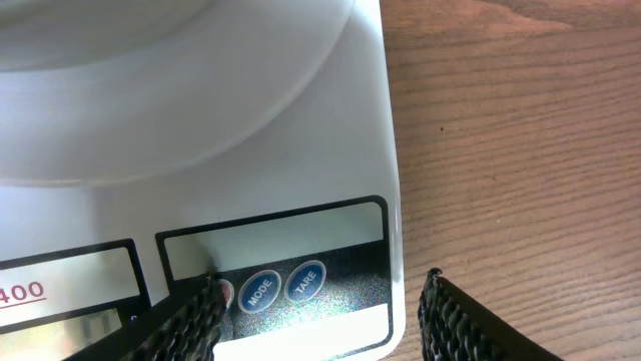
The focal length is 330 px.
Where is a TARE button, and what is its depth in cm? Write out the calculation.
Position in the image: (305, 281)
Edge pixels: (291, 300), (321, 262)
Size in the image = √((321 - 291)² + (300 - 262)²) = 48 px
Real size ≈ 1.5 cm
Depth = focal length · real size / size in the image = 330 · 1.5 / 48 = 10.3 cm
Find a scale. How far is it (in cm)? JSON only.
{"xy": [267, 209], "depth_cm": 9.3}
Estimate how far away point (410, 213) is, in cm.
12.9
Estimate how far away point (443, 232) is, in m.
0.134
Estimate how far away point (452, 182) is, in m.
0.133
